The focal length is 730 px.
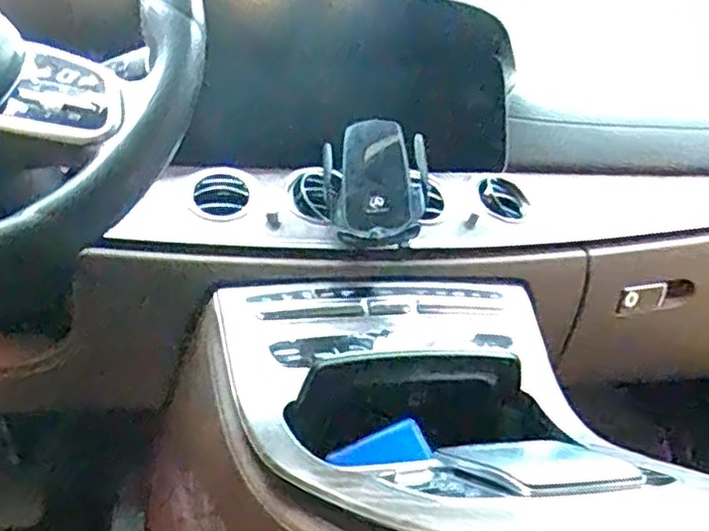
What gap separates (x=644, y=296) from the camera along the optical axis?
799 mm

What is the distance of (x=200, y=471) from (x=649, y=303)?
519 millimetres

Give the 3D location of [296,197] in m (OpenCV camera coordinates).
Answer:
(-0.053, -0.063, 0.668)

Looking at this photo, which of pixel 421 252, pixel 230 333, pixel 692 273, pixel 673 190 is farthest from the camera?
pixel 673 190

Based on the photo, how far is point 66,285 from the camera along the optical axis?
0.64m

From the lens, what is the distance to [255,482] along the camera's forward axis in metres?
0.50

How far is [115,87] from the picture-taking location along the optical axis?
1.444 feet

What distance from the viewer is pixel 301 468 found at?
450 mm

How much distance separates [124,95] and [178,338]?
27.9 centimetres

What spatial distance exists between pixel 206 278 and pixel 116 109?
22.7cm

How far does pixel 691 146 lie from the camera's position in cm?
91.5

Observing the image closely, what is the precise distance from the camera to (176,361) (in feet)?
2.19

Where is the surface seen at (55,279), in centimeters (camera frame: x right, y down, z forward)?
(-26.6, 1.3, 64.2)

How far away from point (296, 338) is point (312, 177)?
0.531ft

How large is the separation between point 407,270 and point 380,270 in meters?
0.03

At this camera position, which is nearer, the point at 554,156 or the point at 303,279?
the point at 303,279

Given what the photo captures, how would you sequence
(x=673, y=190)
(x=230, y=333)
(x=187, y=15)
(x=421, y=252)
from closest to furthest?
(x=187, y=15)
(x=230, y=333)
(x=421, y=252)
(x=673, y=190)

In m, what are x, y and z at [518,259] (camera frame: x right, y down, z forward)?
(0.159, -0.006, 0.710)

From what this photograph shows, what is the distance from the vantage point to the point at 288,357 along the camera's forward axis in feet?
1.95

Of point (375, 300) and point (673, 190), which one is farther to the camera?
point (673, 190)

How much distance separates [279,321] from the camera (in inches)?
24.19
